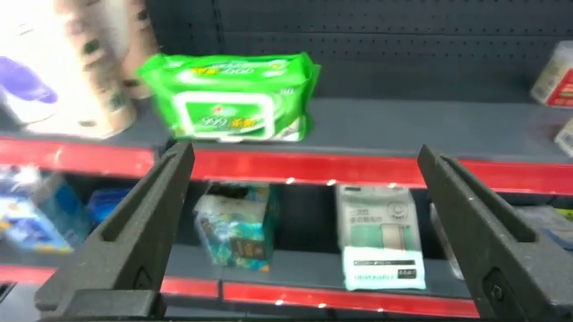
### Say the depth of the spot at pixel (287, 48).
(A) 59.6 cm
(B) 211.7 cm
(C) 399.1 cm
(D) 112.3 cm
(A) 59.6 cm

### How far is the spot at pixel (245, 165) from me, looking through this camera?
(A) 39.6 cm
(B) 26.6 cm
(A) 39.6 cm

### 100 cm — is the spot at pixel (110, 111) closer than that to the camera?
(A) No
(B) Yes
(B) Yes

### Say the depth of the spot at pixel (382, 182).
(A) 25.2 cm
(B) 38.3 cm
(B) 38.3 cm

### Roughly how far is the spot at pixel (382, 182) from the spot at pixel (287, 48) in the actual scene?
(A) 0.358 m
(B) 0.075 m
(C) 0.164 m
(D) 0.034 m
(A) 0.358 m

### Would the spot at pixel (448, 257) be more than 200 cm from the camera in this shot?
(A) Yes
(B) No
(B) No

